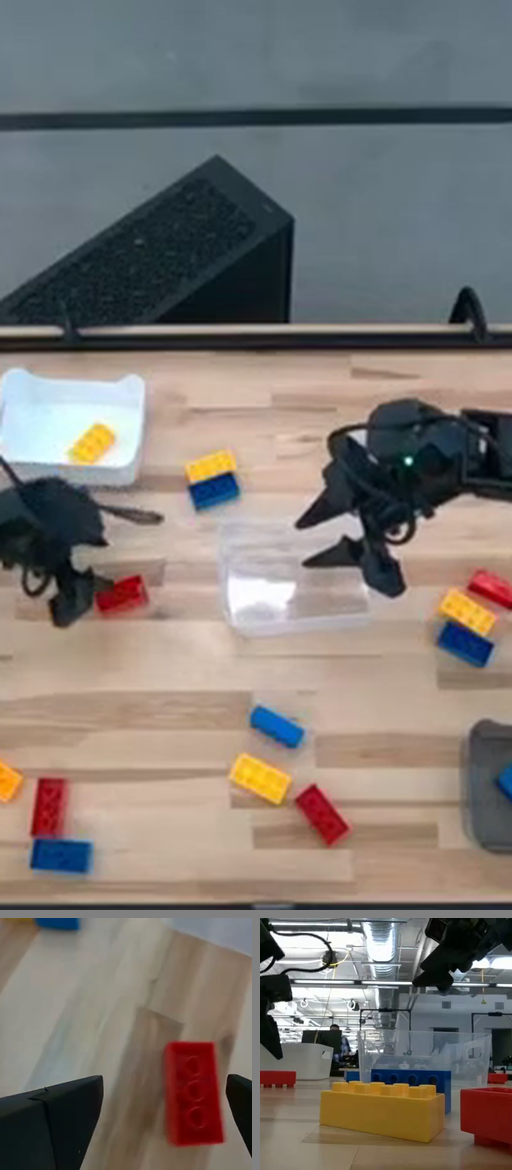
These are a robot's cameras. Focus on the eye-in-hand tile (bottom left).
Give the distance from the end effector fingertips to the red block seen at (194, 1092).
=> 4.7cm
